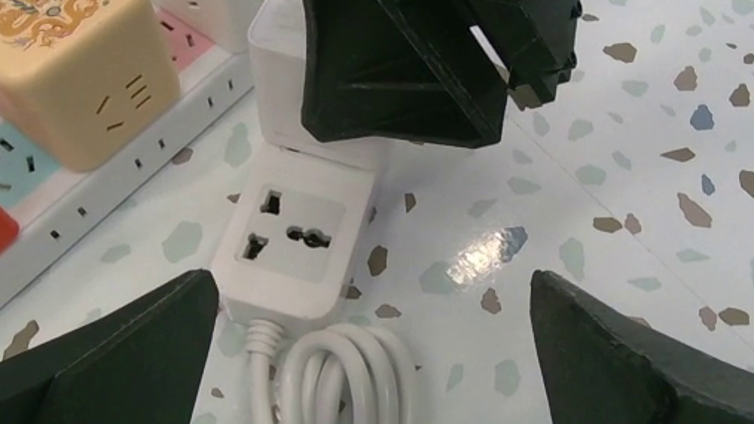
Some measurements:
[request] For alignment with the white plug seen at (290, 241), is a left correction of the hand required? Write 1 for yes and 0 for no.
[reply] 1
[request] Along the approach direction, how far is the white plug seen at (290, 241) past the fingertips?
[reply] ~1.9 in
